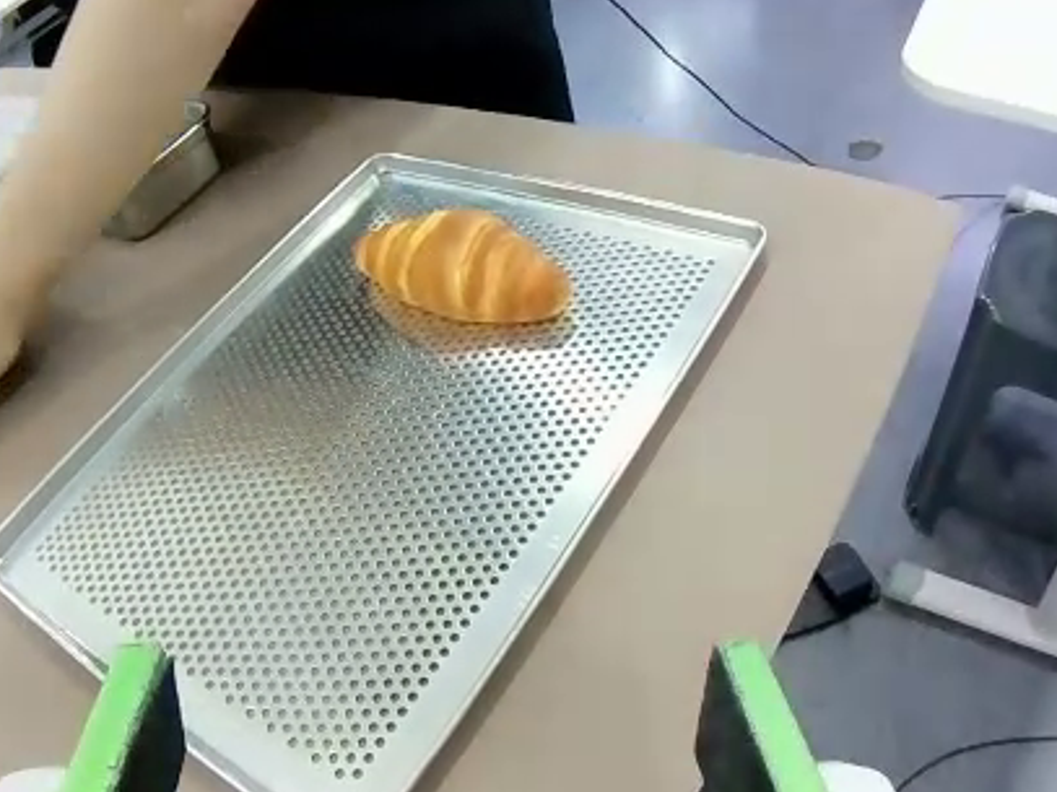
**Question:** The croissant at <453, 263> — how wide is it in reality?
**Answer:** 6.4 centimeters

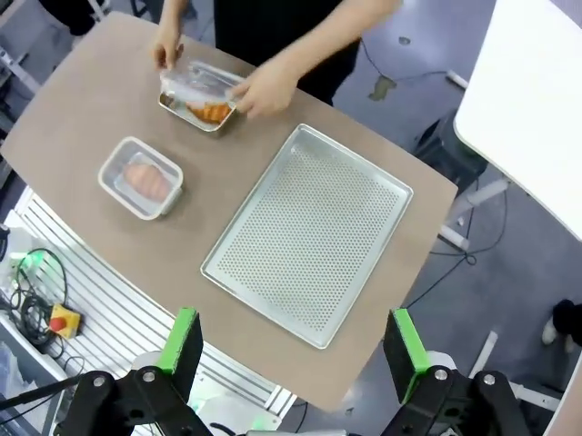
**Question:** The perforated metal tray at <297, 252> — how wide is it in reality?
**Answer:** 30.9 centimeters

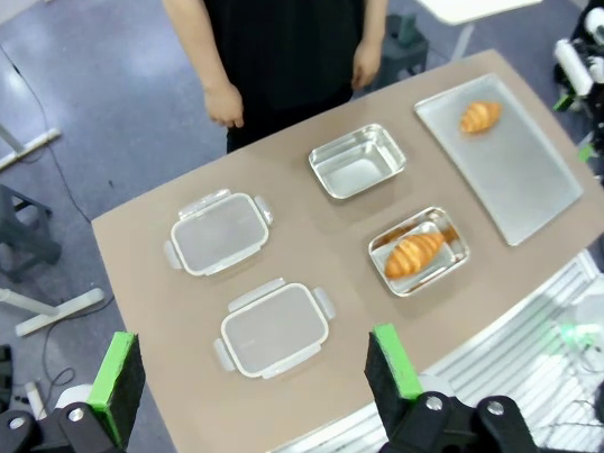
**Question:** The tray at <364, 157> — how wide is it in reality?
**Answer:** 12.1 centimeters

